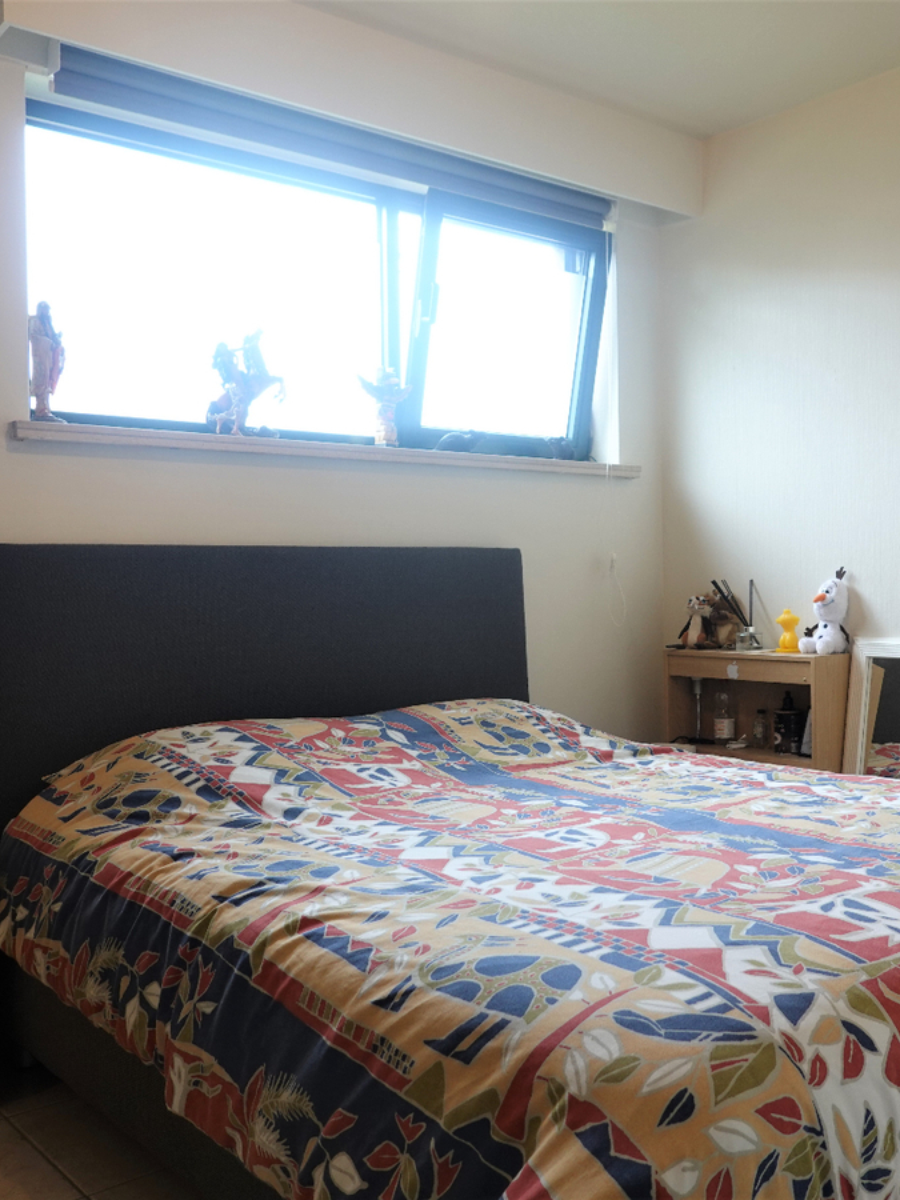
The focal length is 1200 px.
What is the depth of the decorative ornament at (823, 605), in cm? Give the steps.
Edge pixels: (841, 566), (844, 653)
Real size: about 25.5 cm
Size in pixels = sqrt((844 - 841)^2 + (653 - 566)^2) = 87 px
Depth = focal length * real size / size in pixels = 1200 * 25.5 / 87 = 351.7 cm
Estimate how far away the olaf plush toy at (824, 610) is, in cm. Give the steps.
Edge pixels: (841, 566), (845, 653)
Real size: about 25.4 cm
Size in pixels = sqrt((845 - 841)^2 + (653 - 566)^2) = 87 px
Depth = focal length * real size / size in pixels = 1200 * 25.4 / 87 = 350.3 cm
